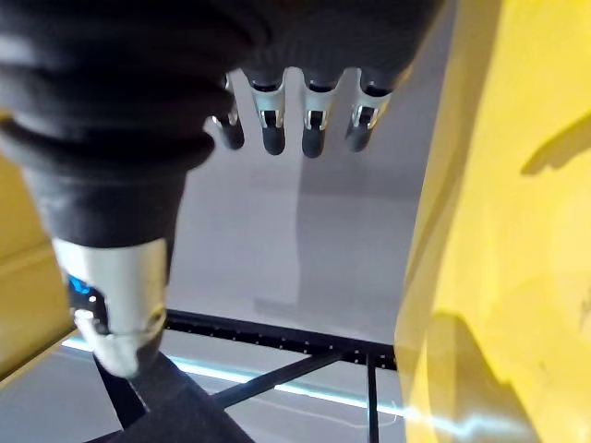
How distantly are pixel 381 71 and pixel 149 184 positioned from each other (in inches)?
3.31

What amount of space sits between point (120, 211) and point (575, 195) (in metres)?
0.24

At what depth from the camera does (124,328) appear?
0.07 m

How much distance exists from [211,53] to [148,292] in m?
0.05

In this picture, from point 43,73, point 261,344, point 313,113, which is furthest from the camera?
point 261,344

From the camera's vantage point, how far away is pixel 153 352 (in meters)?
0.08

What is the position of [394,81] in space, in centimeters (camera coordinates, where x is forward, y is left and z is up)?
(11.0, -4.2, 5.8)

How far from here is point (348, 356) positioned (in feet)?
2.14

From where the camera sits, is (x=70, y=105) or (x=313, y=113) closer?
(x=70, y=105)

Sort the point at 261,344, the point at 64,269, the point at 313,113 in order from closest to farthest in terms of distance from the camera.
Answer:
1. the point at 64,269
2. the point at 313,113
3. the point at 261,344

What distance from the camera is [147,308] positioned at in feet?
0.23

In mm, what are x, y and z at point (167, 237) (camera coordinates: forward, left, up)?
(65, 25, 0)

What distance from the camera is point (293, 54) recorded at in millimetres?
83

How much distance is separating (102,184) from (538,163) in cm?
26.4

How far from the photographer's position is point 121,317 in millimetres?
67

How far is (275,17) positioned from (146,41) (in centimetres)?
3.3

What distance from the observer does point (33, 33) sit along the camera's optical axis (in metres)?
0.04

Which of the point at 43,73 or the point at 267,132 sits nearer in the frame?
the point at 43,73

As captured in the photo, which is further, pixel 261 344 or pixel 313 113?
pixel 261 344

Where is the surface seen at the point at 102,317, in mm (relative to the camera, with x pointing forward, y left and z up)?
(66, 40, -18)

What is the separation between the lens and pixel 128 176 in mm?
49

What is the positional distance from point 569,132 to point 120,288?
0.26 m

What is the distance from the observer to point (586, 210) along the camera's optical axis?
169mm
